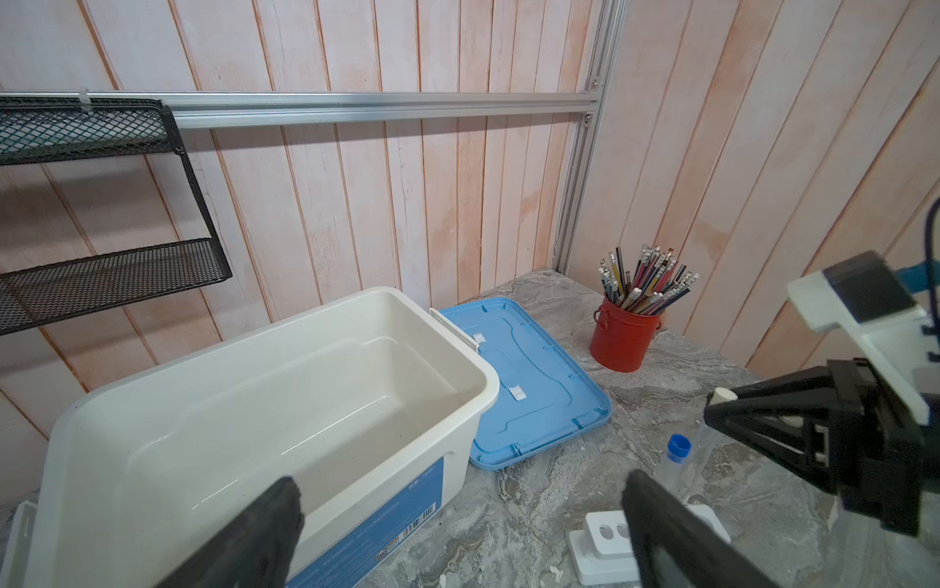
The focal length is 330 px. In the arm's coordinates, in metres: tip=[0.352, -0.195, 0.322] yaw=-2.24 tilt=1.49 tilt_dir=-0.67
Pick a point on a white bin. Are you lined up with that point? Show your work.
White bin: at (338, 399)
Where the gripper would land if it went straight down: below the image
Error right in the image ≈ -0.165 m
Error up in the image ≈ 0.276 m
Image right, in the arm's axes = (cos(yaw), sin(yaw)) = (cos(-2.24), sin(-2.24)) = (-0.620, -0.784)
Image up, in the arm's axes = (-sin(yaw), cos(yaw)) = (0.784, -0.620)
Move = error right × image right + error up × image up = -0.165 × (-0.620, -0.784) + 0.276 × (0.784, -0.620) = (0.319, -0.042) m
New position = tip + move = (0.352, -0.195) + (0.319, -0.042) = (0.671, -0.237) m
Distance to move = √(0.319² + (-0.042)²) = 0.322 m
Lined up (within 0.02 m)? 0.322 ≥ 0.02, so no
